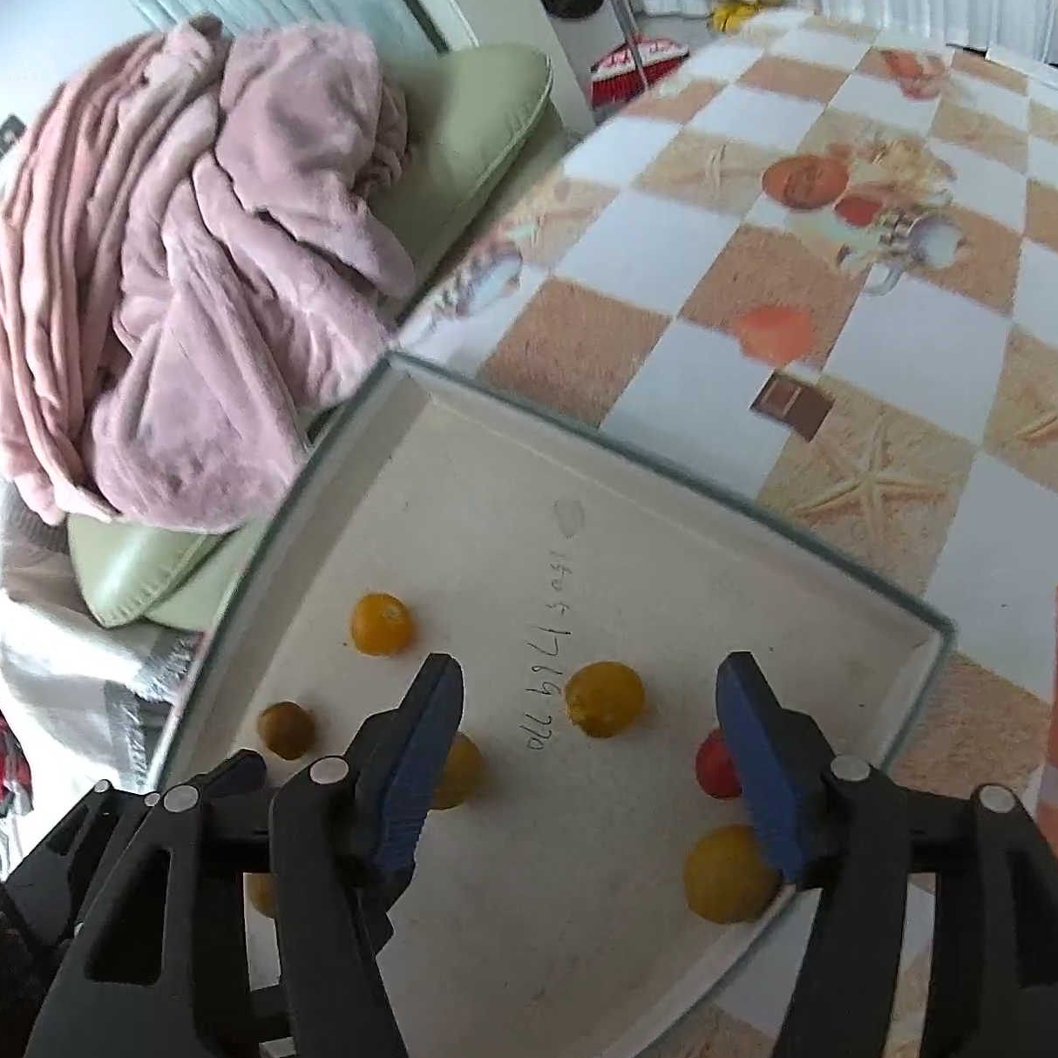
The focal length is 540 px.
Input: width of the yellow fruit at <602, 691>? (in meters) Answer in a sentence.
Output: The span of the yellow fruit at <602, 691> from edge to edge is 0.022 m.
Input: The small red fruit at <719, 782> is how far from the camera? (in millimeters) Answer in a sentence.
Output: The depth of the small red fruit at <719, 782> is 125 mm.
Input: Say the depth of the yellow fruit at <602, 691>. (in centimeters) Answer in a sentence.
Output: Seen from the camera, the yellow fruit at <602, 691> lies at a depth of 13.9 cm.
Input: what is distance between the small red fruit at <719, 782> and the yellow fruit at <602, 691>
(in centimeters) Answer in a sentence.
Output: The real-world distance between the small red fruit at <719, 782> and the yellow fruit at <602, 691> is approximately 4.0 cm.
